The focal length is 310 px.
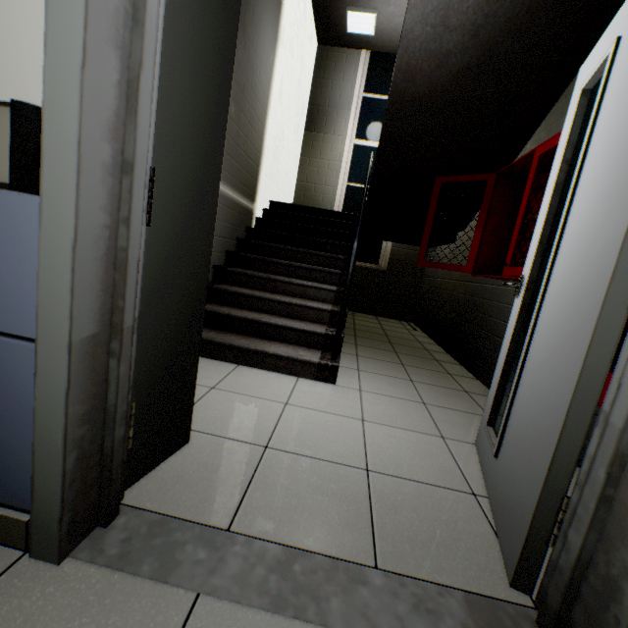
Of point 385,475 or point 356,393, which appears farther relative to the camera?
point 356,393

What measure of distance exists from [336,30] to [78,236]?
282 inches

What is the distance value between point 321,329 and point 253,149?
258cm

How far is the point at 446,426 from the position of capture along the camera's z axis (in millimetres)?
2117

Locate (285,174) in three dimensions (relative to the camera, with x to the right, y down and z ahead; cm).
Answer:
(-52, -251, 563)

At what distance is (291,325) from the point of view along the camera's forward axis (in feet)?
9.04

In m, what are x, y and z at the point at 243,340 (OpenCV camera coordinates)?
(-0.59, 0.23, 2.64)

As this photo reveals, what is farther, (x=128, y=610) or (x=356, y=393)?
(x=356, y=393)

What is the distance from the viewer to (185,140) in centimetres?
104

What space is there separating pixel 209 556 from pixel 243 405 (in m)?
0.99

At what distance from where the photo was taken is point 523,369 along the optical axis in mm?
1356

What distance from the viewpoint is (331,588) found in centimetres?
92

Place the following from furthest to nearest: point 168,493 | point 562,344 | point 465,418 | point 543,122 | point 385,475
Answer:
point 543,122
point 465,418
point 385,475
point 168,493
point 562,344

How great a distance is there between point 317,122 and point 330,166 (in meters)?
0.90

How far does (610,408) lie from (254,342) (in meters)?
2.22

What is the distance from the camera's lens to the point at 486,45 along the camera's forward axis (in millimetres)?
2586

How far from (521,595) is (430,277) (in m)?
5.53

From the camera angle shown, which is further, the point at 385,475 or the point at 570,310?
the point at 385,475

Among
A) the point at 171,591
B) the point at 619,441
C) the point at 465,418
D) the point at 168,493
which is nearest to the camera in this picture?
the point at 619,441

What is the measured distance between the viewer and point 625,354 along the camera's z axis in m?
0.83

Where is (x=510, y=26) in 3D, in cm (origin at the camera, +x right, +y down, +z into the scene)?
(153, -224, 244)

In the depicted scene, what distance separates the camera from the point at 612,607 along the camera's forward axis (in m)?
0.74

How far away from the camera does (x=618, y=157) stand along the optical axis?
96cm
